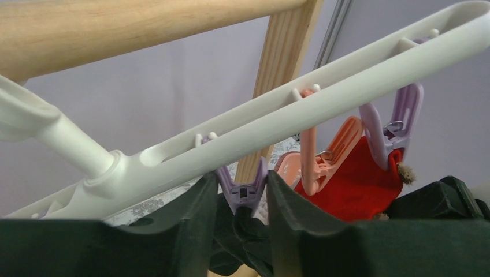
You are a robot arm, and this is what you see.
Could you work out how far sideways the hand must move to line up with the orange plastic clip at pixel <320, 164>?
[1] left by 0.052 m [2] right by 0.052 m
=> 2
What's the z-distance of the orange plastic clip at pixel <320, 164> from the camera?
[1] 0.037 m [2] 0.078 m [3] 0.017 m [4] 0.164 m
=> 4
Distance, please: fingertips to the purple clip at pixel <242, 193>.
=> 0.013 m
